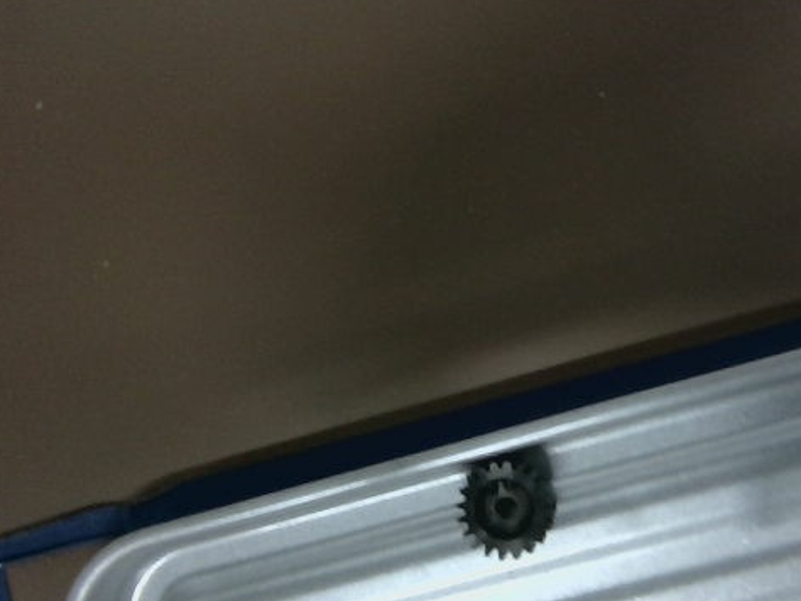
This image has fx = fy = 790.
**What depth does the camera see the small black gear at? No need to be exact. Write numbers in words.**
seven inches

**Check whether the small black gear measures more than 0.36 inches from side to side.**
yes

